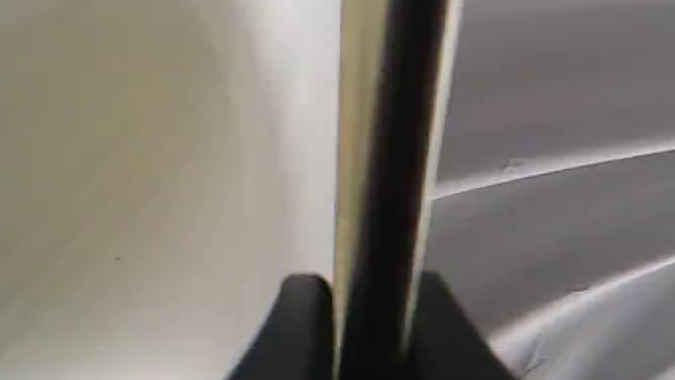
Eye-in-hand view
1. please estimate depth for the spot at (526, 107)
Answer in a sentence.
The spot at (526, 107) is at a depth of 134.1 centimetres.
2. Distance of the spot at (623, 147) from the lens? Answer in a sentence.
The spot at (623, 147) has a depth from the camera of 135.0 centimetres.
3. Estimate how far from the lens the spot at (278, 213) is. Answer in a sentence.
The camera sees the spot at (278, 213) at a depth of 47.2 centimetres.
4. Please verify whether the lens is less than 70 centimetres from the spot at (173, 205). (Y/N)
Y
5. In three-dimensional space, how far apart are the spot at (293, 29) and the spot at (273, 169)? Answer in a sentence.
The distance separating the spot at (293, 29) and the spot at (273, 169) is roughly 7.0 centimetres.
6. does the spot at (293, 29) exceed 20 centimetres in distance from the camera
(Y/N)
Y
